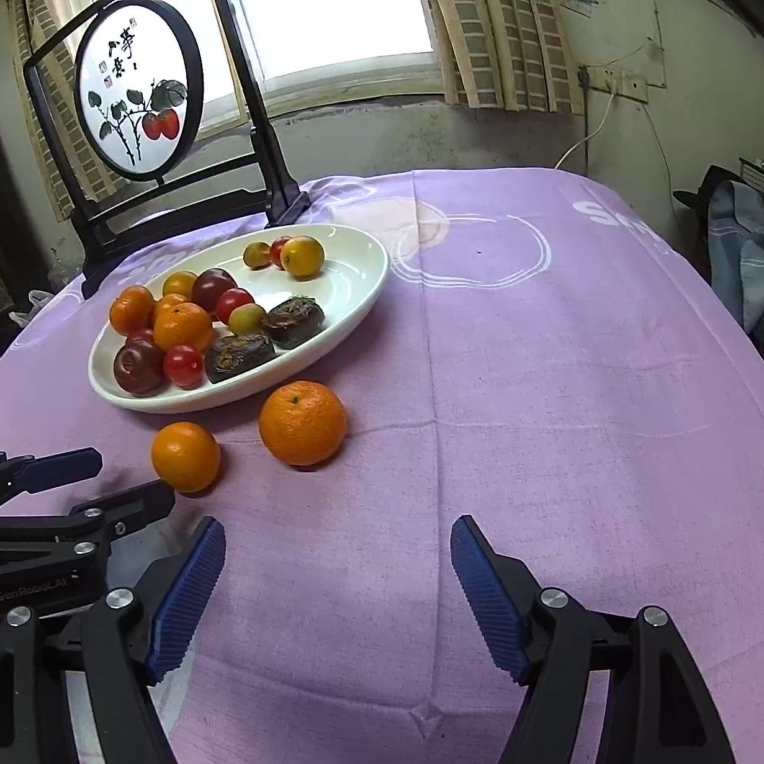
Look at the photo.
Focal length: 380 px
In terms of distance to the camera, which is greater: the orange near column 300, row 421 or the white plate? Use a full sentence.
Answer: Between the orange near column 300, row 421 and the white plate, the object deeper in the scene is the white plate.
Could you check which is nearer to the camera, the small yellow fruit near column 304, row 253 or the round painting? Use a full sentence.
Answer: Out of the small yellow fruit near column 304, row 253 and the round painting, closest to the camera is the small yellow fruit.
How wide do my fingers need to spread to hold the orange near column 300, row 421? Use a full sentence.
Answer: The width of the orange near column 300, row 421 is 0.042 m.
